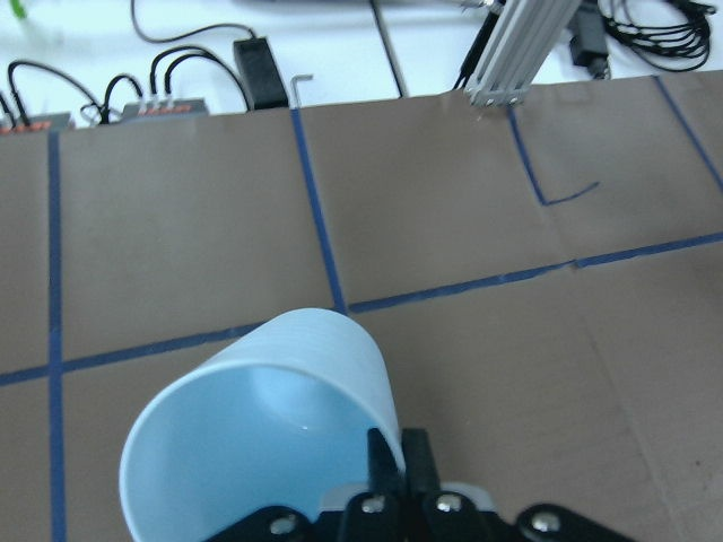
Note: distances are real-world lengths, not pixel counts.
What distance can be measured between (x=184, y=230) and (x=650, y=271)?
0.51m

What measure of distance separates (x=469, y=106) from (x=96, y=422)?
529 mm

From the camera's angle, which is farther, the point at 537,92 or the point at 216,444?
the point at 537,92

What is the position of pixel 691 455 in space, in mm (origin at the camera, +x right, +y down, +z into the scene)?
(321, 179, 511)

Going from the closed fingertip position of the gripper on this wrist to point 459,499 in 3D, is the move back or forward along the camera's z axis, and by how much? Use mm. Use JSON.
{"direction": "back", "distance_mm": 46}

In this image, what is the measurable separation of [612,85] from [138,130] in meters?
0.60

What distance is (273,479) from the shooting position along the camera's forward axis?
7.09 inches

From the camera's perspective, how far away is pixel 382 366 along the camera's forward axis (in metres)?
0.20

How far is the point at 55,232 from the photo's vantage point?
503 millimetres

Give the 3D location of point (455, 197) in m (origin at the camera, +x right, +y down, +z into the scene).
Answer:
(0.103, -0.086, 0.593)

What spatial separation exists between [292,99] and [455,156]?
27.2 centimetres

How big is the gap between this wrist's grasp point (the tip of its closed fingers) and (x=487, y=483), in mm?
348

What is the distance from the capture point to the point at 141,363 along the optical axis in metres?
0.46

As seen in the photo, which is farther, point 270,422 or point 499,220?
point 499,220

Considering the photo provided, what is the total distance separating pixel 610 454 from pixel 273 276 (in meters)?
0.37

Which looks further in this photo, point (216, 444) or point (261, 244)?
point (261, 244)

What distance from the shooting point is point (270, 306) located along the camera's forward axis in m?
0.51

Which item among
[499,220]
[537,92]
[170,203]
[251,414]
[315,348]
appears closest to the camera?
[315,348]

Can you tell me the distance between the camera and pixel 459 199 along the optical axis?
1.942ft

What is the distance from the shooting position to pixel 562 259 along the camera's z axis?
0.58m

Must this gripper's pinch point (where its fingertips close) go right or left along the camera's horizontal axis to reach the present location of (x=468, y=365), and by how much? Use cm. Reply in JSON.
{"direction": "right", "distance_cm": 9.0}

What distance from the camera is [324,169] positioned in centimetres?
58.0

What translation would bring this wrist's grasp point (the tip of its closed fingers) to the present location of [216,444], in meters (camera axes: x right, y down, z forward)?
(-0.061, -0.001, 0.013)

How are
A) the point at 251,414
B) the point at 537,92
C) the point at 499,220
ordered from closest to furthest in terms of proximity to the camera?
1. the point at 251,414
2. the point at 499,220
3. the point at 537,92

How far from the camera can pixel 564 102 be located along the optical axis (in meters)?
0.68

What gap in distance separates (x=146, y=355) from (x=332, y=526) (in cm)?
40.3

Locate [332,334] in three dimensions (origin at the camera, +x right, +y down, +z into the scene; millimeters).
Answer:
(-11, 21, 182)
